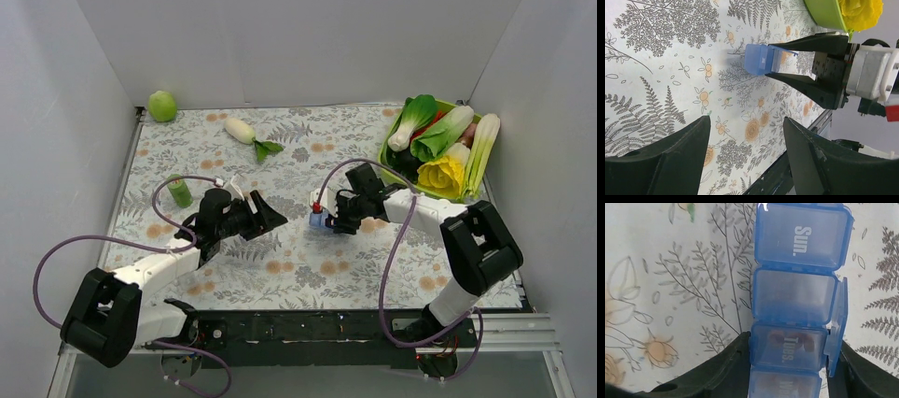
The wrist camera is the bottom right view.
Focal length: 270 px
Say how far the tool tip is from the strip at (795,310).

Something like 1.1 in.

